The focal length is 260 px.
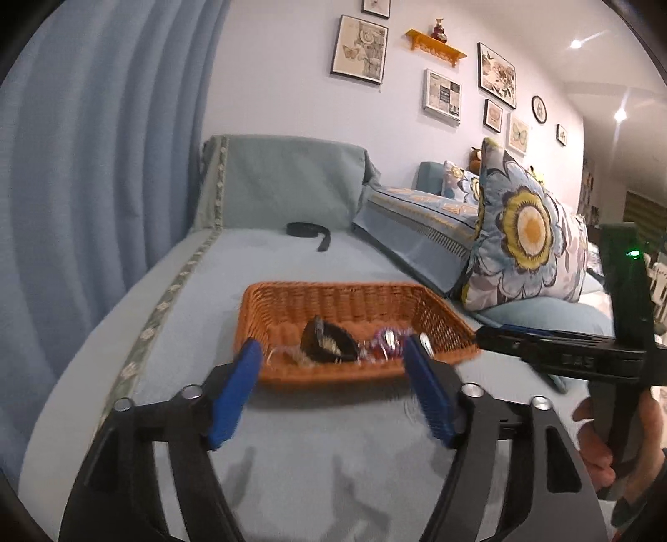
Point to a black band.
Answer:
[309, 232]

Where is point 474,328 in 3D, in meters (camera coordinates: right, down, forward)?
(0.287, 0.107, 0.457)

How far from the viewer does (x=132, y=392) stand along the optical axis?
20.6 centimetres

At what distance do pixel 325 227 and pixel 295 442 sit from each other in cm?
103.9

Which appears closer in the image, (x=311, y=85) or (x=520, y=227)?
(x=520, y=227)

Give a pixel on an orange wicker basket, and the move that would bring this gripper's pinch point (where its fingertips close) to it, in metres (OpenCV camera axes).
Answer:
(334, 300), offset (0.001, 0.003, 0.262)

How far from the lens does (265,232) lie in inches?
40.91

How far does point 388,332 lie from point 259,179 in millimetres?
979

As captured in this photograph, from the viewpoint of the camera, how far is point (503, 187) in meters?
0.43

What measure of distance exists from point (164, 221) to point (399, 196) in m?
0.88

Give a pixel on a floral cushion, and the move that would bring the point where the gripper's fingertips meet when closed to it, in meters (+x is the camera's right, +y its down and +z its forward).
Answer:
[525, 225], offset (0.403, -0.139, 0.288)

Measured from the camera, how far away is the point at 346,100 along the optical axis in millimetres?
1166

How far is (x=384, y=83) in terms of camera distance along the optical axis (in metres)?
1.16

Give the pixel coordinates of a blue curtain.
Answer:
(96, 167)

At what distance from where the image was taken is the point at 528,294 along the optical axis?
45.8cm

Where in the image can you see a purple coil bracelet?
(386, 340)

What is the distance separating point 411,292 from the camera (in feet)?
1.38

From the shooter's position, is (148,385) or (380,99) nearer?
(148,385)

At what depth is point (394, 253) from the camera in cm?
83.1

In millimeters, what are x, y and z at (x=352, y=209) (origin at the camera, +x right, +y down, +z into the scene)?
(91, -317, 1189)

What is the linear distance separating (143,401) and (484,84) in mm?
2295

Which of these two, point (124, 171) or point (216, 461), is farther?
point (124, 171)

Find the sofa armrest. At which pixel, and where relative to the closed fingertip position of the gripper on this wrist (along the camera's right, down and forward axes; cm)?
[288,179], offset (-20.5, -47.2, 97.0)
